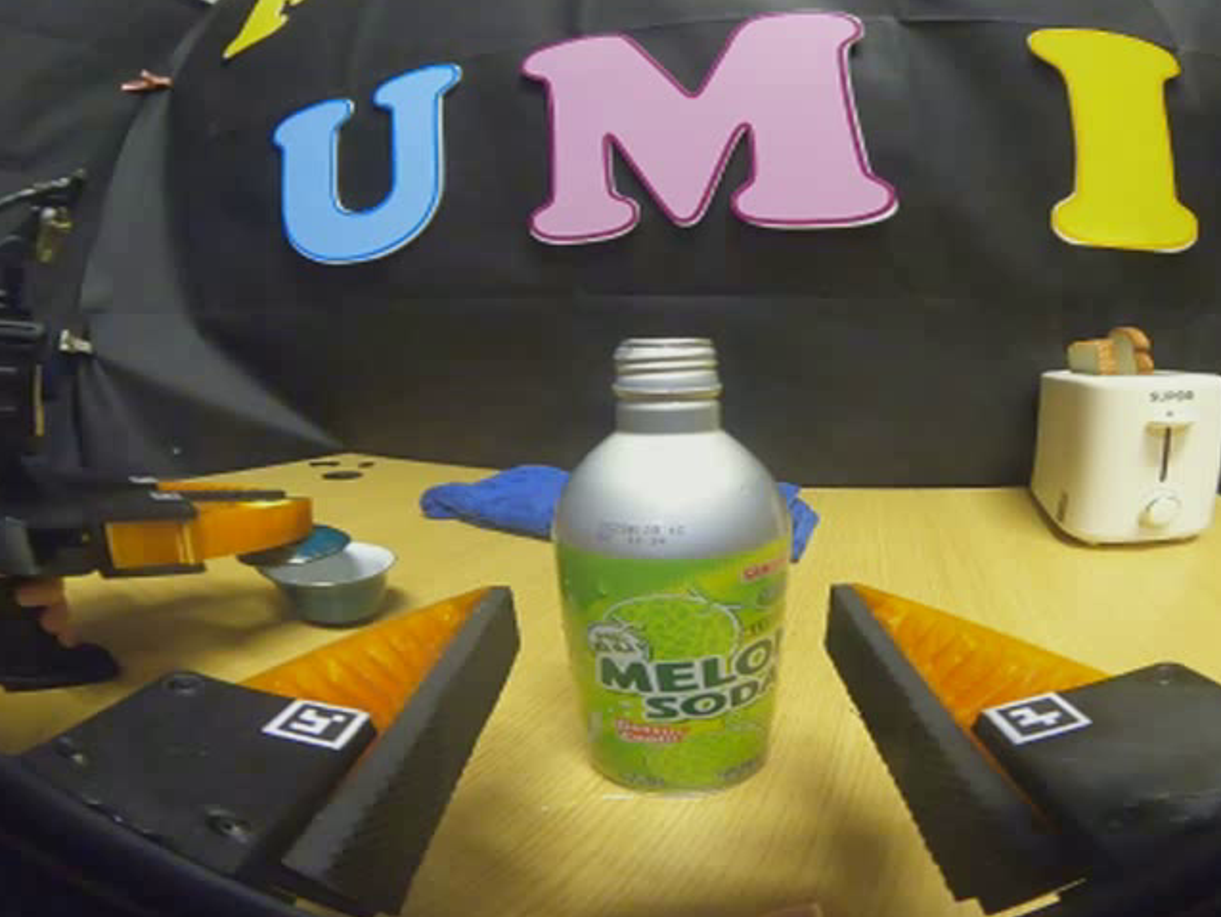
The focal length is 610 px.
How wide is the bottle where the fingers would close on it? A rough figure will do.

6 centimeters

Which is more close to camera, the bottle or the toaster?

The bottle

